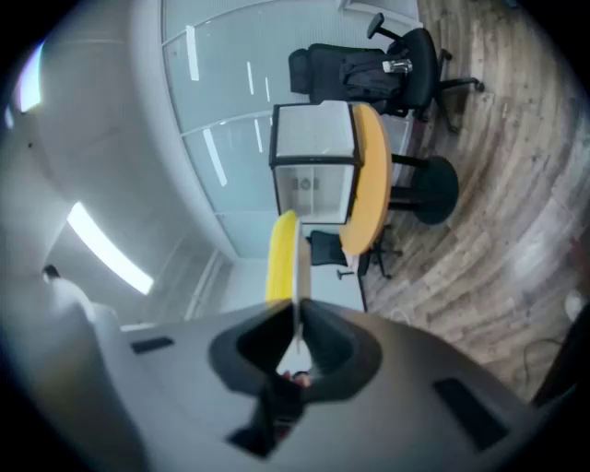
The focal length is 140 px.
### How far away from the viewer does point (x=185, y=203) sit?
164.4cm

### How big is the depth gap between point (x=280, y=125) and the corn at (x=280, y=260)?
45.1cm

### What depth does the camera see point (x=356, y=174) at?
63.6cm

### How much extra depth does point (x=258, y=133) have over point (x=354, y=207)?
30.1cm

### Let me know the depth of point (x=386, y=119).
86.2cm

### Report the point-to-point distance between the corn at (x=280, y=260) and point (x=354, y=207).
71.4cm

